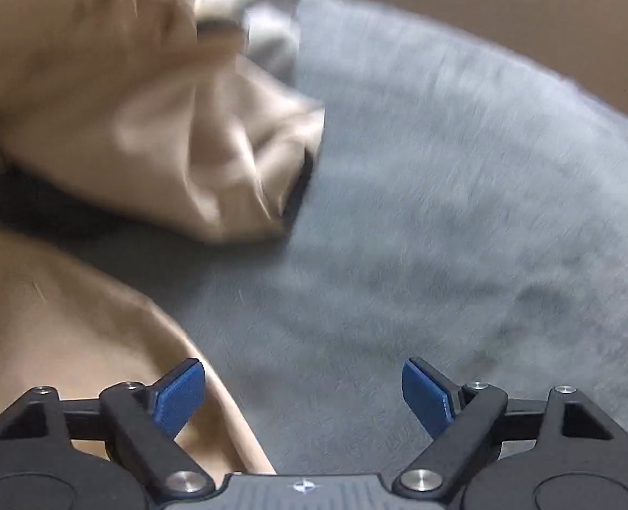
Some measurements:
Prompt: What depth does the camera see the spot at pixel (1, 398) at, in inches?
Response: 8.2 in

Prompt: Depth to the spot at pixel (395, 134), please. Use inches.
Response: 15.3 in

Prompt: Please tell me the depth of the spot at pixel (287, 249) as seen from the camera. Use inches.
Response: 12.1 in

